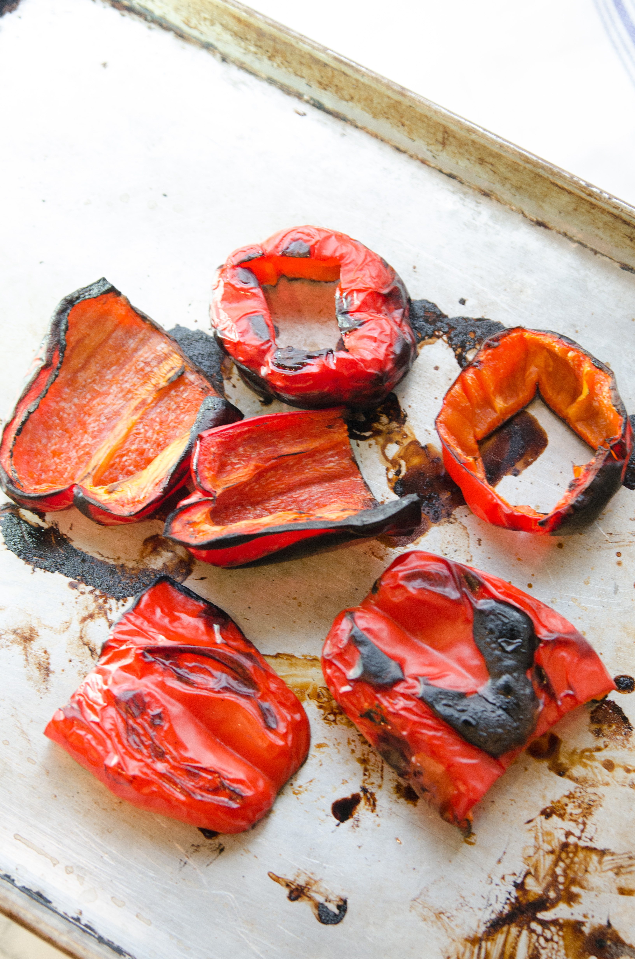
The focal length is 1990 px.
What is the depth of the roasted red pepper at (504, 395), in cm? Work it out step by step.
Edge pixels: (533, 330), (533, 532)
Physical span ≈ 7.5 cm
Span in the image = 532 - 330 = 202 px
Depth = focal length · physical span / span in the image = 1990 · 7.5 / 202 = 73.9 cm
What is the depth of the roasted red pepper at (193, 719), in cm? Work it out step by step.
Edge pixels: (103, 644), (289, 778)
Physical span ≈ 8.0 cm
Span in the image = √((289 - 103)² + (778 - 644)²) = 229 px
Depth = focal length · physical span / span in the image = 1990 · 8.0 / 229 = 69.5 cm
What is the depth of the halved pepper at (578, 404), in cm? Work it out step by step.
Edge pixels: (533, 330), (533, 532)
Physical span ≈ 7.5 cm
Span in the image = 532 - 330 = 202 px
Depth = focal length · physical span / span in the image = 1990 · 7.5 / 202 = 73.9 cm
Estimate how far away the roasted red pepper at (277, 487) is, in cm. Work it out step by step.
Edge pixels: (185, 547), (416, 495)
Physical span ≈ 8.7 cm
Span in the image = √((416 - 185)² + (547 - 495)²) = 237 px
Depth = focal length · physical span / span in the image = 1990 · 8.7 / 237 = 73.1 cm
